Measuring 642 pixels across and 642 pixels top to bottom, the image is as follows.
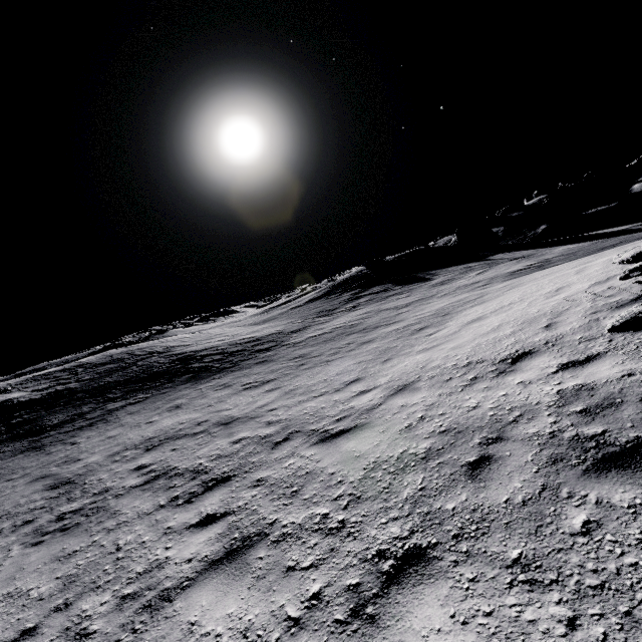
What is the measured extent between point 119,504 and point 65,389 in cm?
1782

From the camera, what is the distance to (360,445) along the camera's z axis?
5062 mm

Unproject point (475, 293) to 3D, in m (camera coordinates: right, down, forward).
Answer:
(6.88, -1.23, 14.26)

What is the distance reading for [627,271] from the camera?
6051 mm

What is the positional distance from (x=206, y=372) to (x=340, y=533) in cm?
1397

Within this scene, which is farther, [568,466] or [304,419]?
[304,419]

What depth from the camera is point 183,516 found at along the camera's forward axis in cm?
526

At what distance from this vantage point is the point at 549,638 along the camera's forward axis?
199 centimetres

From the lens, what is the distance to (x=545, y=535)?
2.59m

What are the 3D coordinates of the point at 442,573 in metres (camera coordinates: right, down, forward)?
(1.01, 2.09, 2.66)

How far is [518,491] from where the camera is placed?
306 centimetres

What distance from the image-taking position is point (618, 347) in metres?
4.45

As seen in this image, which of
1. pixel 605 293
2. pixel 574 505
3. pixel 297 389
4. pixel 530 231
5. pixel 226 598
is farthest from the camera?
pixel 530 231

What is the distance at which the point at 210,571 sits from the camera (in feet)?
12.4

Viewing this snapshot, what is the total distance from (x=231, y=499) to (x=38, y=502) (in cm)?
611

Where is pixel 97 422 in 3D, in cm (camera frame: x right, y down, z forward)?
(-920, 420, 1323)

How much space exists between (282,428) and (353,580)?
4521 mm

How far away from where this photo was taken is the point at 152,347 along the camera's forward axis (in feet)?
89.6

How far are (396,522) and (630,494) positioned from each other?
2.00 m

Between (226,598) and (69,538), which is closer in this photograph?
(226,598)

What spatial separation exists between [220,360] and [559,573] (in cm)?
1701

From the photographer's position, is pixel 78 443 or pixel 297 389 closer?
pixel 297 389

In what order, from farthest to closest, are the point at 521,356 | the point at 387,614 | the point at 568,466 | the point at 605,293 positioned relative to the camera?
the point at 605,293 > the point at 521,356 > the point at 568,466 > the point at 387,614
